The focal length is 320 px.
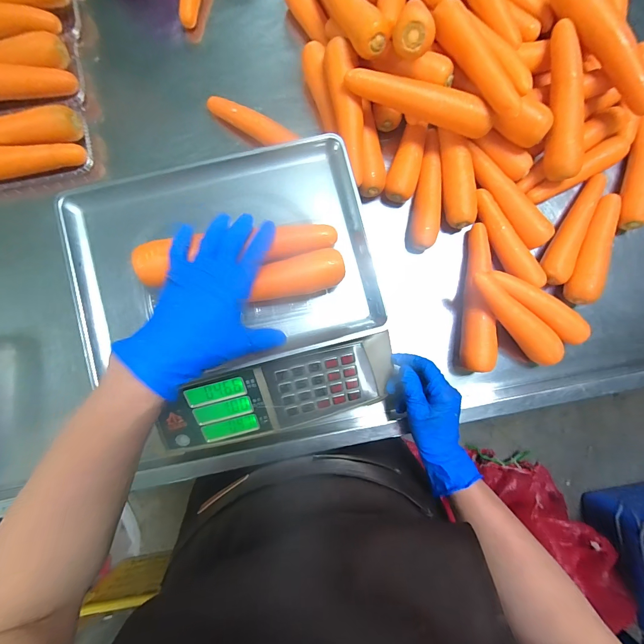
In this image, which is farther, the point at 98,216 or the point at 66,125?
the point at 66,125

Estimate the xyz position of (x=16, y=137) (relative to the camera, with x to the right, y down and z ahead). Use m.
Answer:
(-0.458, -0.276, 0.483)

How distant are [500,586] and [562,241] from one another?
459 millimetres

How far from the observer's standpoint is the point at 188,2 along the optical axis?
527 mm

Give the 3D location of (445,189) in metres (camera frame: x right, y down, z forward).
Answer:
(0.187, -0.201, 0.488)

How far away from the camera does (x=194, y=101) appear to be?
21.01 inches

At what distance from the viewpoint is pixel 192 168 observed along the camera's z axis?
15.80 inches

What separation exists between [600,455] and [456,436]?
1.423 metres

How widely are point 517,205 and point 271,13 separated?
53.2 cm

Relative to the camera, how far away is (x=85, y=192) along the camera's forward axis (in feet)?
1.241

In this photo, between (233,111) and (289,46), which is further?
(289,46)

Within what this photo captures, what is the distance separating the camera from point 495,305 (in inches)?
16.94

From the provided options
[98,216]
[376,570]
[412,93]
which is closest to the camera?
[376,570]

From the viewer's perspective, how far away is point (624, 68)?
1.500 ft

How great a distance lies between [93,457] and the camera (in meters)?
0.231

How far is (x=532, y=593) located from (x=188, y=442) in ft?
1.346

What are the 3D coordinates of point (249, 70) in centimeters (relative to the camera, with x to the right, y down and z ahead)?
(-12.2, -42.3, 54.3)

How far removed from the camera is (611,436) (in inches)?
52.80

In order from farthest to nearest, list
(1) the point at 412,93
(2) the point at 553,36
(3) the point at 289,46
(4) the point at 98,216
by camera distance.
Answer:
(3) the point at 289,46 → (2) the point at 553,36 → (1) the point at 412,93 → (4) the point at 98,216

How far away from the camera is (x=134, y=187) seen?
38.9 cm

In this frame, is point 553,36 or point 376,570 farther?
point 553,36

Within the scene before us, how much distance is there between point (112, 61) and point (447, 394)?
77.7 centimetres

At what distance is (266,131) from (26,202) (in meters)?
0.402
